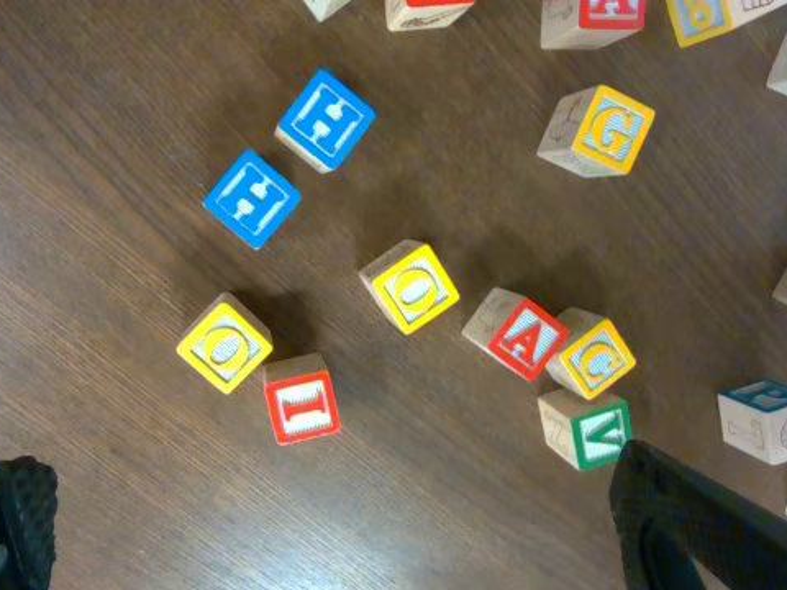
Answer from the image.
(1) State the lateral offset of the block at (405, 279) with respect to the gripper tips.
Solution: 1.5 in right
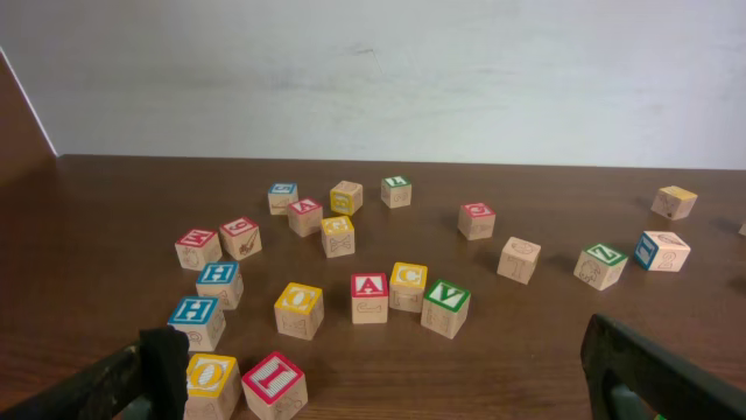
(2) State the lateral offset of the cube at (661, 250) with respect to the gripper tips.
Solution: 11.3 in right
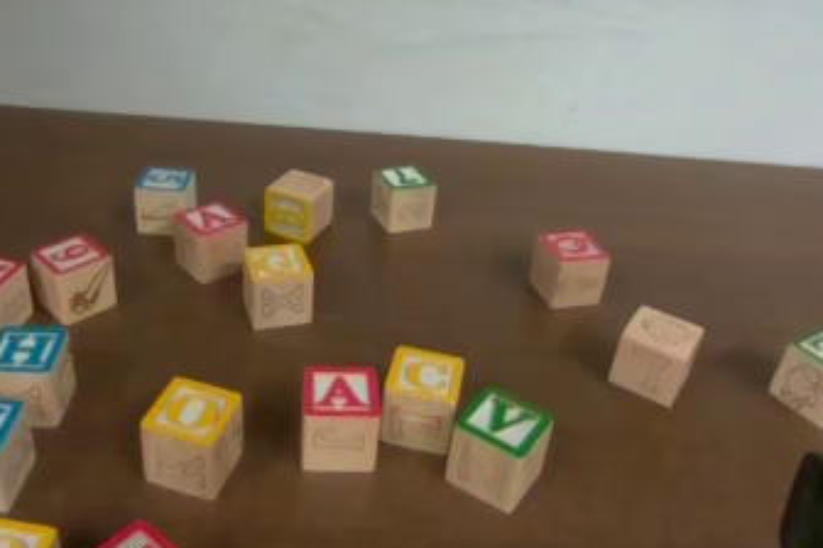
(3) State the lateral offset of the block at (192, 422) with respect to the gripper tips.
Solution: 2.2 in left
